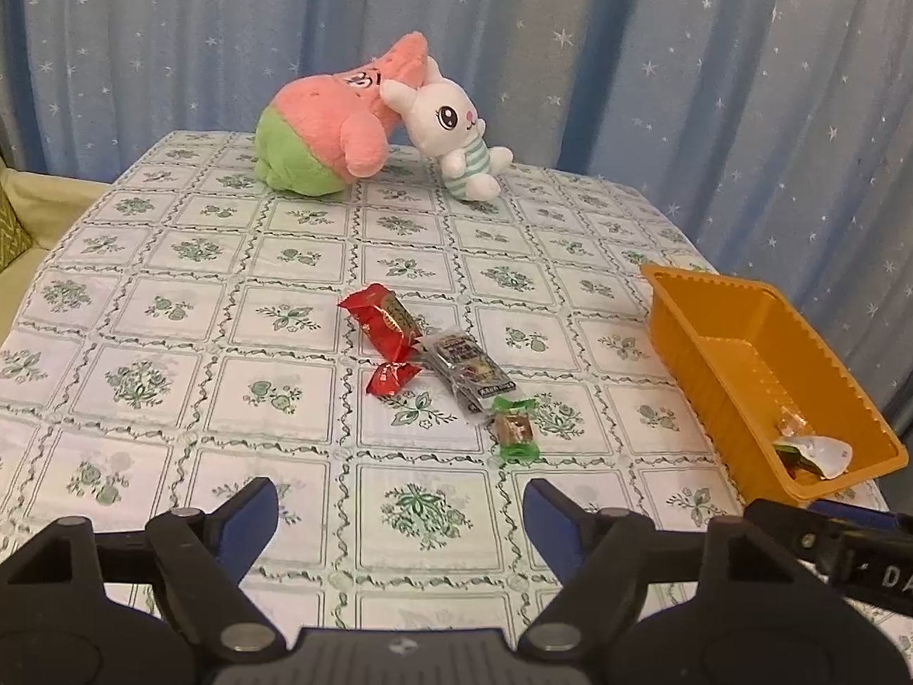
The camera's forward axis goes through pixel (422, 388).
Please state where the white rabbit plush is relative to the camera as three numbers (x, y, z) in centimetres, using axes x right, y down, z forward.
(4.8, -26.2, 54.8)
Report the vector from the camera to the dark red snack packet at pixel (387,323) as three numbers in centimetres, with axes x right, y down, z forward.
(-1.1, -2.7, 38.2)
